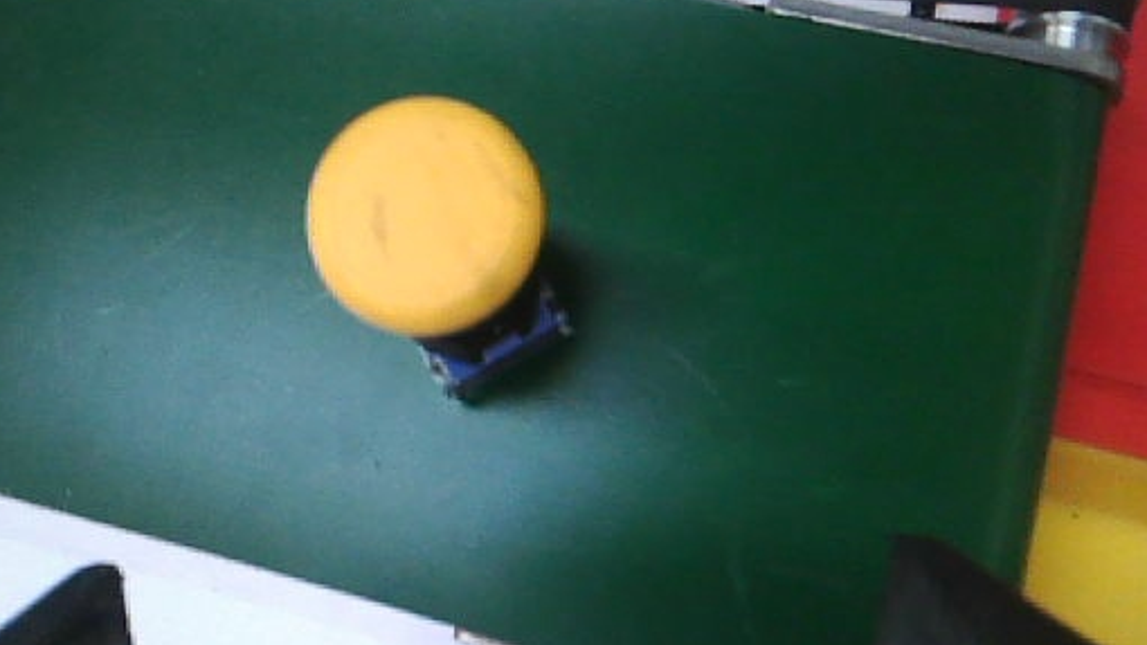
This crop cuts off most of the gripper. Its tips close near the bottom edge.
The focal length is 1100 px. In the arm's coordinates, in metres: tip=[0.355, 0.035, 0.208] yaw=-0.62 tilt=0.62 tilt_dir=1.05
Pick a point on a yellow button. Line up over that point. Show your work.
Yellow button: at (426, 194)
Spot straight below the gripper: (562, 631)
Gap right in the image ~ -0.016 m
Gap up in the image ~ 0.065 m
Image right, in the arm's axes = (cos(yaw), sin(yaw)) = (cos(-0.62), sin(-0.62)) = (0.814, -0.581)
Image up, in the arm's axes = (-sin(yaw), cos(yaw)) = (0.581, 0.814)
Move = gap right * image right + gap up * image up = -0.016 * (0.814, -0.581) + 0.065 * (0.581, 0.814) = (0.025, 0.062) m
Target = tip + move = (0.355, 0.035) + (0.025, 0.062) = (0.380, 0.097) m
Distance to move = sqrt(0.025**2 + 0.062**2) = 0.067 m
Lined up to begin with (within 0.02 m)? 0.067 >= 0.02, so no
